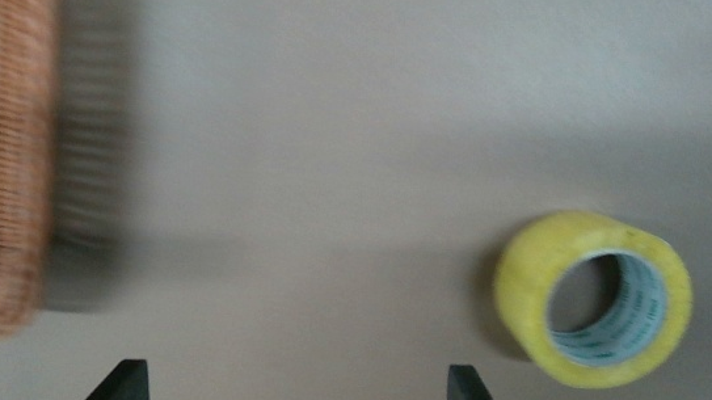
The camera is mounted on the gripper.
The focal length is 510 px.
Output the position of the tape minus the position of the fingertips, along camera axes x right, y down, z forward, in m.
0.211, 0.023, 0.163
